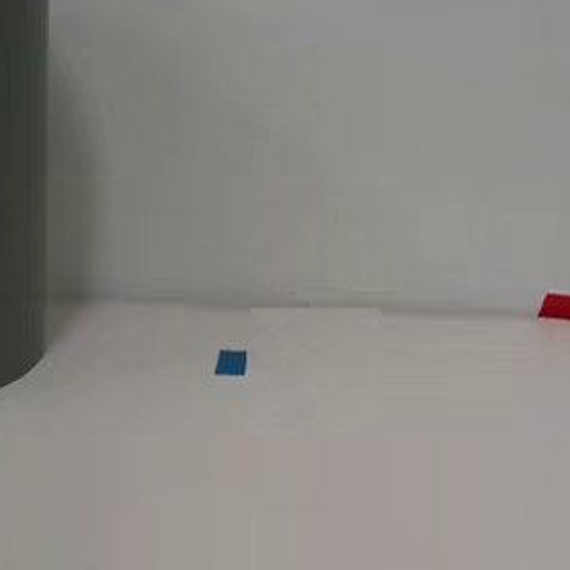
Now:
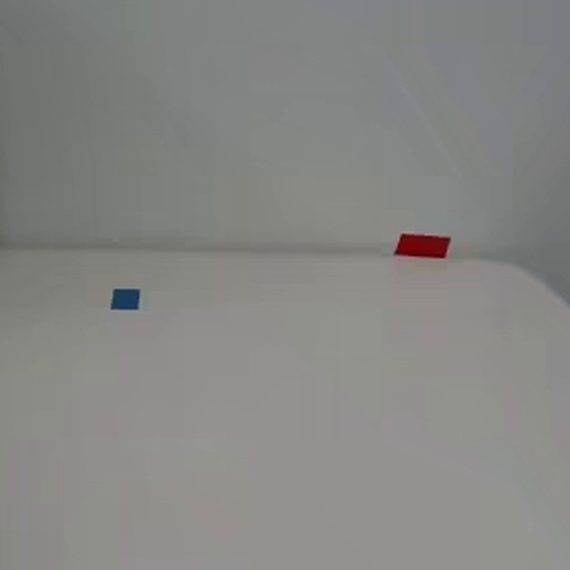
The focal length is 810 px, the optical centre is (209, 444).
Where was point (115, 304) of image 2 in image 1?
[220, 366]
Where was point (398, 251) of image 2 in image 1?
[543, 312]
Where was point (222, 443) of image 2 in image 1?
[326, 542]
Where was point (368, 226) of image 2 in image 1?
[507, 284]
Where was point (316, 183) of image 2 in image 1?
[450, 236]
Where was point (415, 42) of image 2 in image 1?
out of view
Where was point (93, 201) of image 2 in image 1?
[206, 254]
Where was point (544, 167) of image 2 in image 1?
out of view
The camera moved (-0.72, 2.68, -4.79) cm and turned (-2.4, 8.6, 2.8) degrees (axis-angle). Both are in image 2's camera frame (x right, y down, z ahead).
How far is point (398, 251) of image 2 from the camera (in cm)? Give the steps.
Same point in image 1: (543, 312)
Lens distortion: small
Without the rotation = (543, 312) rotated by (2.4, -8.6, -2.8) degrees = (403, 271)
Disparity in y = 271 - 251 = 20 px
Pixels from centre = 271 - 444 = -173 px
Depth = (focal length * move down - pixels from centre * move ahead) / disparity = (810 * 2.68 - (-173) * (-4.79)) / 20 = (2170.8 - 828.67) / 20 = 1342.13 / 20 = 67.1 cm
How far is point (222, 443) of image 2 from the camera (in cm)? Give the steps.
Same point in image 1: (326, 542)
Lens distortion: small
Without the rotation = (326, 542) rotated by (2.4, -8.6, -2.8) degrees = (207, 504)
Disparity in y = 504 - 443 = 61 px
Pixels from centre = 504 - 444 = 60 px
Depth = (focal length * move down - pixels from centre * move ahead) / disparity = (810 * 2.68 - 60 * (-4.79)) / 61 = (2170.8 - (-287.4)) / 61 = 2458.2 / 61 = 40.3 cm
